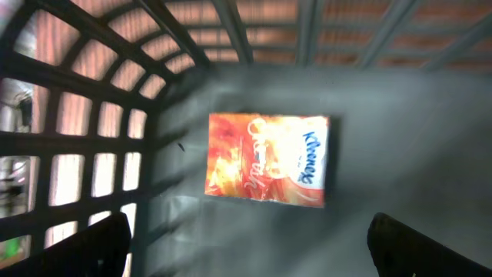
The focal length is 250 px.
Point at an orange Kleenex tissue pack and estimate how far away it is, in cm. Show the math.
Location: (267, 161)
Opposite edges: (208, 155), (326, 162)
Span in the image = sqrt((326 - 208)**2 + (162 - 155)**2) = 118 px
Real span ~ 7.1 cm
Depth = focal length * real span / span in the image = 250 * 7.1 / 118 = 15.0 cm
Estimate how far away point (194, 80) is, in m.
0.18
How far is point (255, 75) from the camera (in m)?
0.18
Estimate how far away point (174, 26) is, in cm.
12.8
